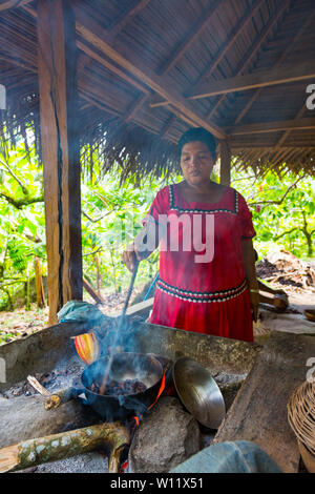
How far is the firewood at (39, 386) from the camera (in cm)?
150.7
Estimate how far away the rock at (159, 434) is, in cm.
109.0
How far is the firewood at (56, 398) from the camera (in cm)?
126.3
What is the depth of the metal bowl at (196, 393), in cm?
135.9
